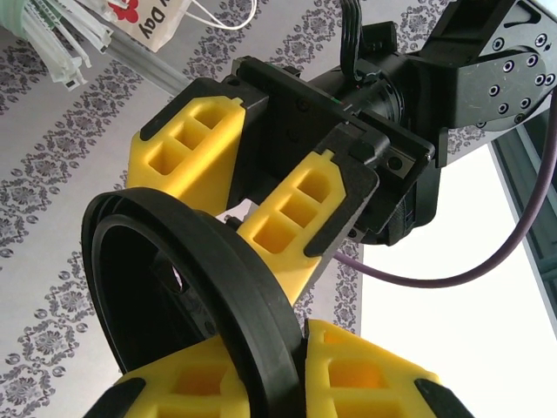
the point at <119, 305> to the point at <76, 54> dist (centimetres) = 44
the lid seen at <209, 296> vs the point at <231, 182> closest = lid seen at <209, 296>
depth to the point at <119, 305> (centimetres) = 12
which nearer the point at <76, 54> or the point at <153, 333> = point at <153, 333>
